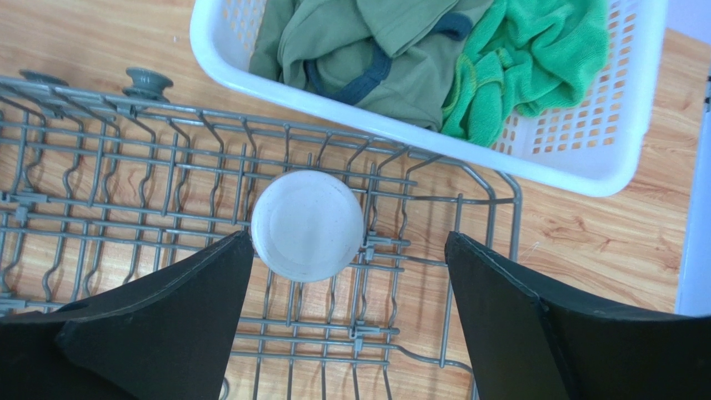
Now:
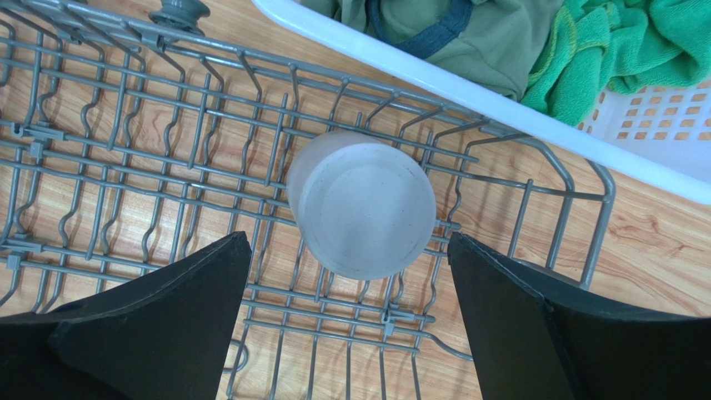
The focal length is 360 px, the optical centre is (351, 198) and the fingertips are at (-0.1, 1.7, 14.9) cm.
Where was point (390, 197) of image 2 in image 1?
[324, 211]
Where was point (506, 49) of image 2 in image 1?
[420, 90]
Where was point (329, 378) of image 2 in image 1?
out of view
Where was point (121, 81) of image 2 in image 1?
[99, 147]
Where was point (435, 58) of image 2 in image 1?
[363, 102]
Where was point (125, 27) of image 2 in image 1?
[103, 101]
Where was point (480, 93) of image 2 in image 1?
[397, 125]
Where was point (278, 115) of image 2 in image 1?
[239, 163]
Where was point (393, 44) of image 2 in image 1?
[327, 94]
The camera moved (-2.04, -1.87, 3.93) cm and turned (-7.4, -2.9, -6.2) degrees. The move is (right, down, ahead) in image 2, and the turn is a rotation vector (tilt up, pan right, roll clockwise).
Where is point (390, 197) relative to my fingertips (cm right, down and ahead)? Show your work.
Same point in image 1: (324, 211)
Lens distortion: small
Corrected for the turn = (324, 211) rotated by (7.4, 2.9, 6.2) degrees = (343, 162)
Disparity in x = 343 - 390 = -47 px
Pixels from centre = 343 - 351 = -8 px
Depth = (focal length * move right - pixels from centre * move ahead) / disparity = (360 * (-2.04) - (-8) * 3.93) / (-47) = (-734.4 - (-31.44)) / (-47) = -702.96 / (-47) = 15.0 cm
Right of the camera = (x - centre x) * depth / focal length = (390 - 351) * 15.0 / 360 = 1.6 cm
Down from the camera = (y - centre y) * depth / focal length = (197 - 198) * 15.0 / 360 = 0.0 cm
Offset = (right, down, depth) - fingertips = (1.6, 0.0, 15.0) - (-0.1, 1.7, 14.9) = (1.7, -1.7, 0.1) cm
Between the fingers? maybe
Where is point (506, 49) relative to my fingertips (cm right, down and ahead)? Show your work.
Same point in image 1: (420, 90)
Lens distortion: small
Corrected for the turn = (420, 90) rotated by (7.4, 2.9, 6.2) degrees = (458, 45)
Disparity in x = 458 - 506 = -48 px
Pixels from centre = 458 - 351 = 107 px
Depth = (focal length * move right - pixels from centre * move ahead) / disparity = (360 * (-2.04) - 107 * 3.93) / (-48) = (-734.4 - 420.51) / (-48) = -1154.91 / (-48) = 24.1 cm
Right of the camera ≈ 10.6 cm
Down from the camera ≈ -10.1 cm
Offset = (right, down, depth) - fingertips = (10.6, -10.1, 24.1) - (-0.1, 1.7, 14.9) = (10.7, -11.8, 9.2) cm
Between the fingers? no
